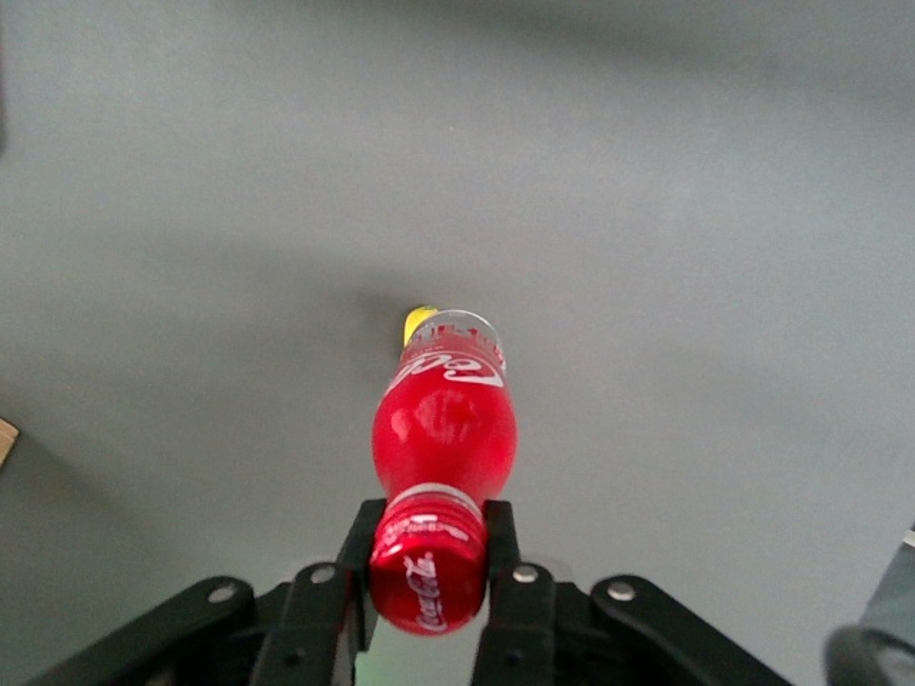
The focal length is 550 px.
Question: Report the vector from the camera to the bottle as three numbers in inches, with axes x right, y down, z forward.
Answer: [-0.2, 1.0, 6.2]

